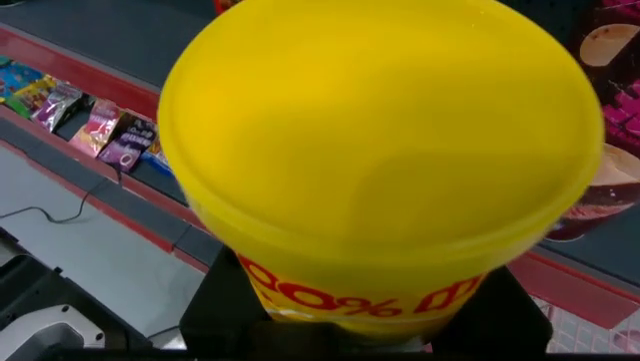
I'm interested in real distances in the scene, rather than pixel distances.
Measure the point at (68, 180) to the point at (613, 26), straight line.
approx. 1.60 m
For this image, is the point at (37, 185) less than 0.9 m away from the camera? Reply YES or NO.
NO
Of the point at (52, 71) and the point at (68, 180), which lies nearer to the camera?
the point at (52, 71)
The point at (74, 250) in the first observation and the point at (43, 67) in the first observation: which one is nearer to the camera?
the point at (43, 67) in the first observation
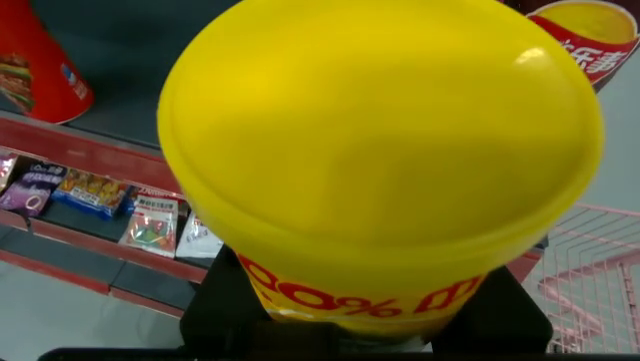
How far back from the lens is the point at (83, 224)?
approx. 0.72 m
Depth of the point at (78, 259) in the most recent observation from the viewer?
approx. 1.09 m
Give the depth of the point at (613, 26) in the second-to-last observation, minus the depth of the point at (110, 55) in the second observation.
-0.15 m
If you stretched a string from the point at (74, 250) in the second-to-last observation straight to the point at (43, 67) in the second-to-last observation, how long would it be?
approx. 1.04 m
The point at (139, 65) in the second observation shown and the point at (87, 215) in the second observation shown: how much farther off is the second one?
approx. 0.34 m
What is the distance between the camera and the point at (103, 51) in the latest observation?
approx. 0.41 m
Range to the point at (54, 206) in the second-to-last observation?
approx. 1.34 m
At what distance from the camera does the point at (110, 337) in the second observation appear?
approx. 1.03 m
